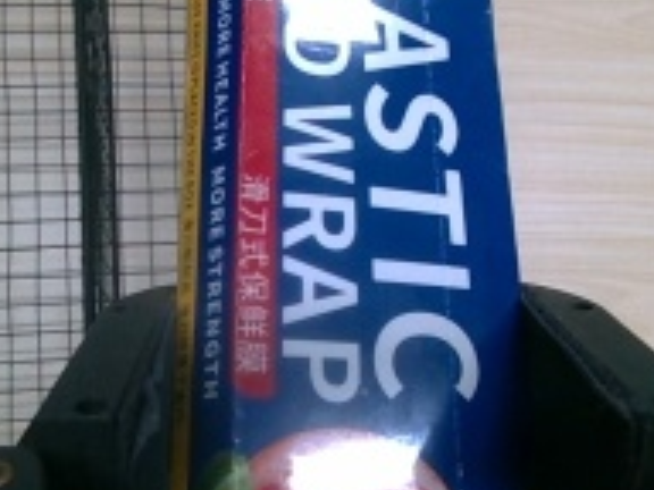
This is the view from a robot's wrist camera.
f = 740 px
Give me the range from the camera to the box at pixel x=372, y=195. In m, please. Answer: 0.096
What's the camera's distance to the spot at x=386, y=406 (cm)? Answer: 8.6
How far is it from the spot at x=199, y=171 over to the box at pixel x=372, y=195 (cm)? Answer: 2.2
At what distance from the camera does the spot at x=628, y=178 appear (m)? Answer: 0.439
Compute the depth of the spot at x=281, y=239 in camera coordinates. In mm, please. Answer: 89
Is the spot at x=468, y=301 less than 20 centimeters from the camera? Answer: Yes
